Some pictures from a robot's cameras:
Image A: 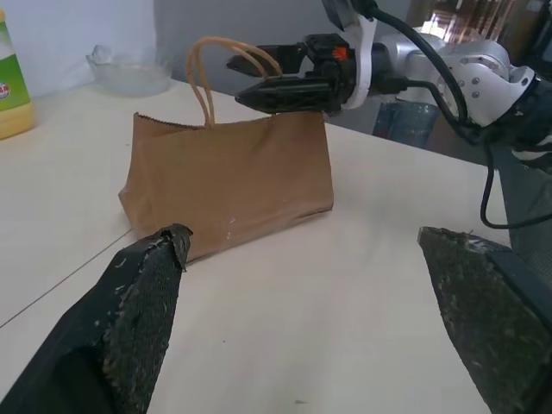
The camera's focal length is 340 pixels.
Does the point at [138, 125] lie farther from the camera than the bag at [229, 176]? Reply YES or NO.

NO

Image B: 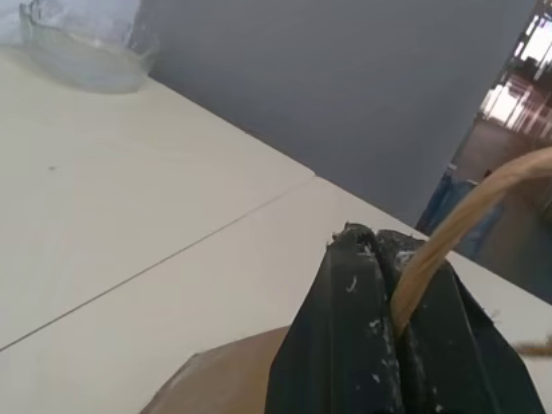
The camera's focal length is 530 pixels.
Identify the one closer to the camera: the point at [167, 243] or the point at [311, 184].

The point at [167, 243] sits closer.

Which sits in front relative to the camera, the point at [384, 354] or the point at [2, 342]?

The nearer one is the point at [384, 354].

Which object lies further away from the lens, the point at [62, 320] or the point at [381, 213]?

It would be the point at [381, 213].

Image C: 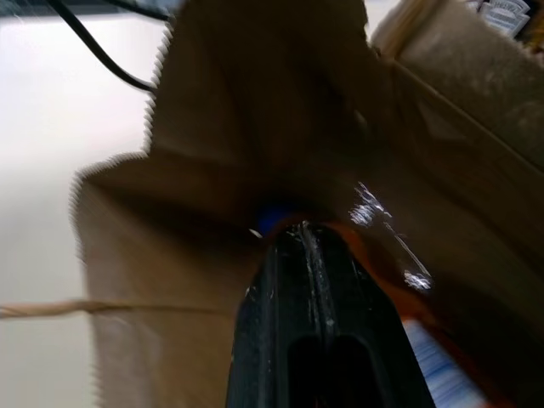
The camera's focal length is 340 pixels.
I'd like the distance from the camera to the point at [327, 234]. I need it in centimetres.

It's 8.1cm away.

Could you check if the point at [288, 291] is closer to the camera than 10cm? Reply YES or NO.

YES

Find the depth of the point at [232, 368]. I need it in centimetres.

Around 6.3cm.

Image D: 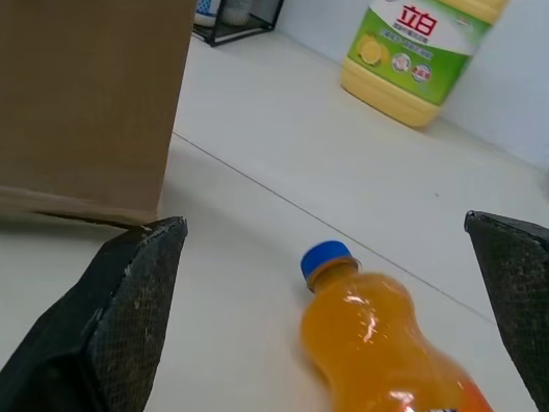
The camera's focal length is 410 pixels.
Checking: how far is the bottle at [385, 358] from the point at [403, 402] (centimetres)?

~1.8cm

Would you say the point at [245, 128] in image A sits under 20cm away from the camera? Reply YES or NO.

NO

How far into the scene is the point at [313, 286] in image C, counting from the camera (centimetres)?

Somewhere near 6.5cm.

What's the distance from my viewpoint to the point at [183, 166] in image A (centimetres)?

28.5cm from the camera.

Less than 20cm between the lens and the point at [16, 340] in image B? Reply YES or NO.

NO

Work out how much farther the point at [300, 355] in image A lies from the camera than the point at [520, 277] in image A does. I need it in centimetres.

The gap is 19.1cm.

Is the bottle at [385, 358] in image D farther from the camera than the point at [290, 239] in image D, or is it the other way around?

The point at [290, 239] in image D, I'd say.

